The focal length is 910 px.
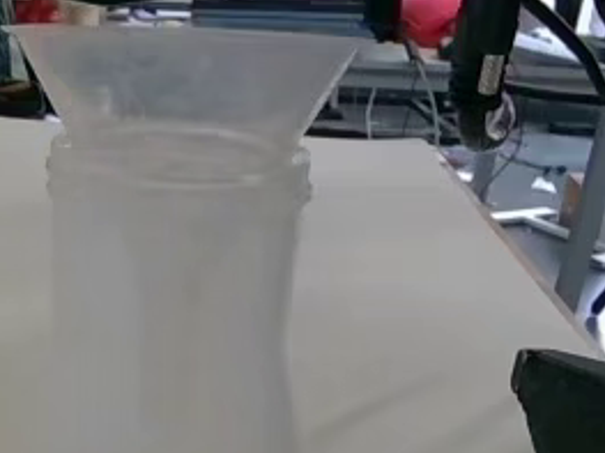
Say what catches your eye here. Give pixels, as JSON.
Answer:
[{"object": "clear funnel", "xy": [182, 74]}]

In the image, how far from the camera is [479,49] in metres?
0.18

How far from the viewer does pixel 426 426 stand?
0.37 m

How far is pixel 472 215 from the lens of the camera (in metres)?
0.65

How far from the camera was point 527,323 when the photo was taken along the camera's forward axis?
484 mm

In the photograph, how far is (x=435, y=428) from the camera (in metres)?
0.36
